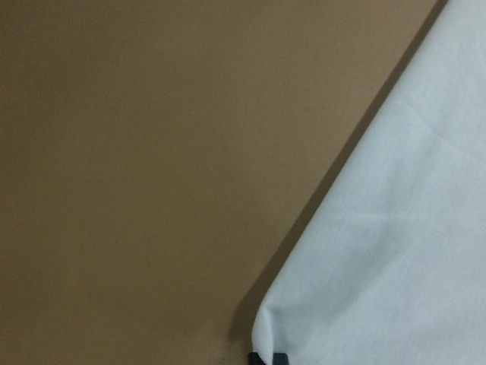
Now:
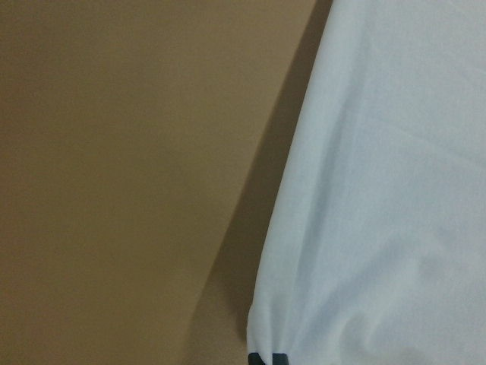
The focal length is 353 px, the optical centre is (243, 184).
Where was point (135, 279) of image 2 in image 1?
[168, 292]
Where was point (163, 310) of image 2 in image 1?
[192, 334]
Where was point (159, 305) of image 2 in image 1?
[189, 327]
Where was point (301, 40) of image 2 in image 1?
[400, 61]
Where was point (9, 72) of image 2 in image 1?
[77, 39]
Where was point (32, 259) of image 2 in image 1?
[61, 248]
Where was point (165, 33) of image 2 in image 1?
[252, 27]
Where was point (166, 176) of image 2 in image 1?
[224, 184]
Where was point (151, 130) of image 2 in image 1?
[217, 130]
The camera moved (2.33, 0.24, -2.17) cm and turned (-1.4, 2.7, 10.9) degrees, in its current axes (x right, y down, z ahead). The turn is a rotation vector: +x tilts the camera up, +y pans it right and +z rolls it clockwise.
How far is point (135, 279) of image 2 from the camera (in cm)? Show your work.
Same point in image 1: (168, 292)
Lens distortion: small
Without the rotation = (168, 292) rotated by (1.4, -2.7, -10.9) degrees = (172, 297)
Shift in x = 172 − 135 = 37 px
Pixels from centre = 172 − 243 = -71 px
Depth = (focal length × move right − pixels from centre × move ahead) ÷ shift = (353 × 2.33 − (-71) × (-2.17)) ÷ 37 = (822.49 − 154.07) ÷ 37 = 668.42 ÷ 37 = 18.1 cm
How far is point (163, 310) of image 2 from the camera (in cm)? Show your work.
Same point in image 1: (192, 334)
Lens distortion: small
Without the rotation = (192, 334) rotated by (1.4, -2.7, -10.9) degrees = (204, 333)
Shift in x = 204 − 163 = 41 px
Pixels from centre = 204 − 243 = -39 px
Depth = (focal length × move right − pixels from centre × move ahead) ÷ shift = (353 × 2.33 − (-39) × (-2.17)) ÷ 41 = (822.49 − 84.63) ÷ 41 = 737.86 ÷ 41 = 18.0 cm
